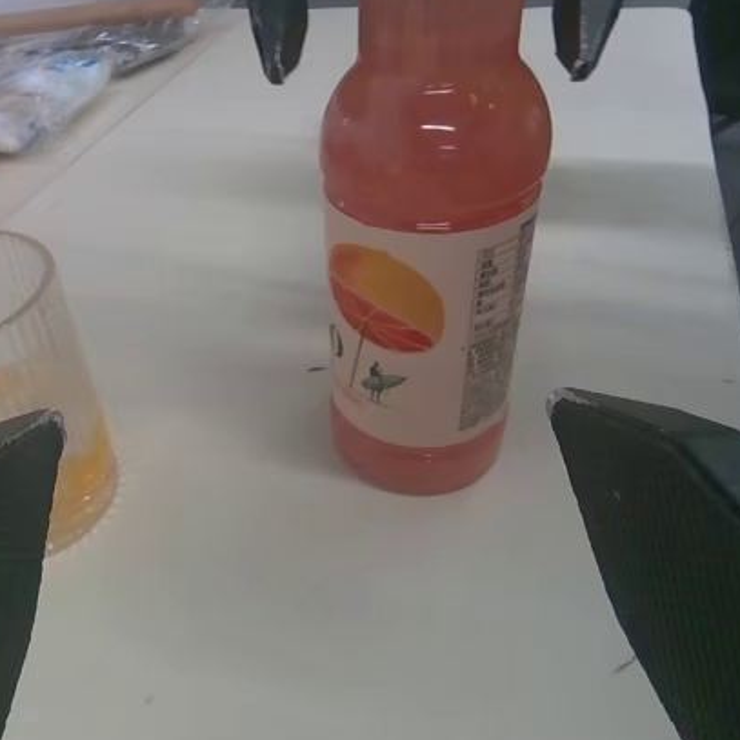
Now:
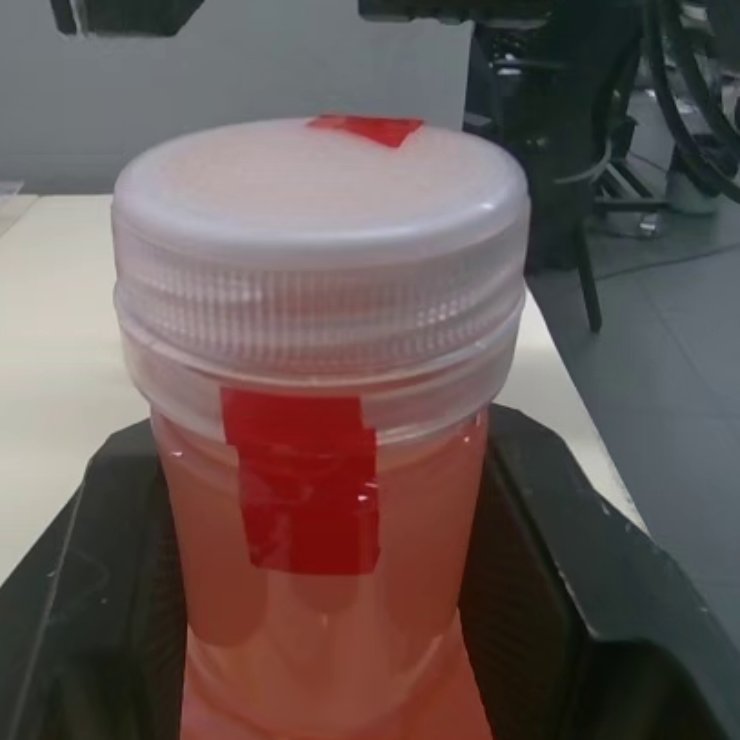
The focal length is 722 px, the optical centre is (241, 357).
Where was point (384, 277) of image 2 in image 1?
out of view
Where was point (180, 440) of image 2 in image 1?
moved
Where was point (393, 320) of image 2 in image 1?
out of view
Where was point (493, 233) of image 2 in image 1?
out of view
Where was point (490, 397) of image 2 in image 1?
out of view
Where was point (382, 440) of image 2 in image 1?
out of view
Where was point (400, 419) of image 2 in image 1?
out of view
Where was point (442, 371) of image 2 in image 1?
out of view
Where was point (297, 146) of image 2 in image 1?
out of view
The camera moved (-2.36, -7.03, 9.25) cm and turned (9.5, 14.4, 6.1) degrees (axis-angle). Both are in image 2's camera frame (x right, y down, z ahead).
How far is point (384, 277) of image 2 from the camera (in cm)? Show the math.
Match in image 1: out of view, so can't triangulate
Depth ≈ 5.2 cm
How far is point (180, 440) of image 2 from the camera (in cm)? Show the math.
Match in image 1: it moved, so can't triangulate
Depth ≈ 6.3 cm
